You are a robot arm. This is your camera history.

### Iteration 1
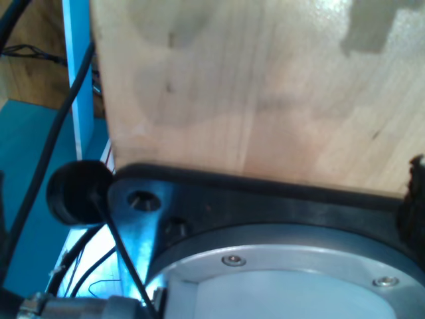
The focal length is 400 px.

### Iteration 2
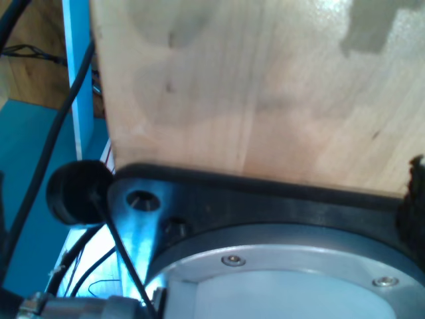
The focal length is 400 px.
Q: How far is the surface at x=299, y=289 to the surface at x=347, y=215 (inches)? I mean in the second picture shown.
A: Straight line: 1.2 inches.
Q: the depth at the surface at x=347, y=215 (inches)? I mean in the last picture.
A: 5.1 inches, roughly.
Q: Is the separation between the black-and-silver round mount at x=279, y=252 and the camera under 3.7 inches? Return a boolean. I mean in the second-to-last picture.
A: False
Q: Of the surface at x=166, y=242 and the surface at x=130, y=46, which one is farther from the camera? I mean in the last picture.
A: The surface at x=166, y=242, it's more distant.
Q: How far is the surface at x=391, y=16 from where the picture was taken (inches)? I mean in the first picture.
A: Maybe 3.4 inches.
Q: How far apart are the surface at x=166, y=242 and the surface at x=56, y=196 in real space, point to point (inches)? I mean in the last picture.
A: Estimated: 1.7 inches.
